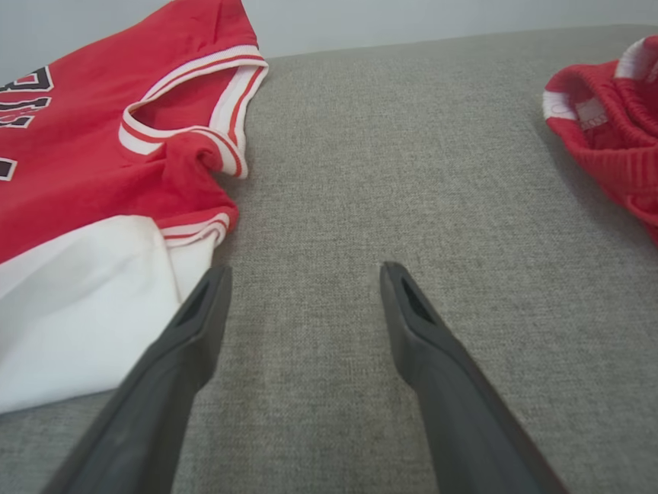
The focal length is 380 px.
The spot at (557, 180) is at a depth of 16cm.
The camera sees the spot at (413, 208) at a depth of 16cm.
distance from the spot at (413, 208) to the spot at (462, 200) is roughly 2cm
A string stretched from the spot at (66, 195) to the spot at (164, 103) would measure 11cm.
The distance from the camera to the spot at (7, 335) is 12cm.
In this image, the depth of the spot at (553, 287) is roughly 13cm.
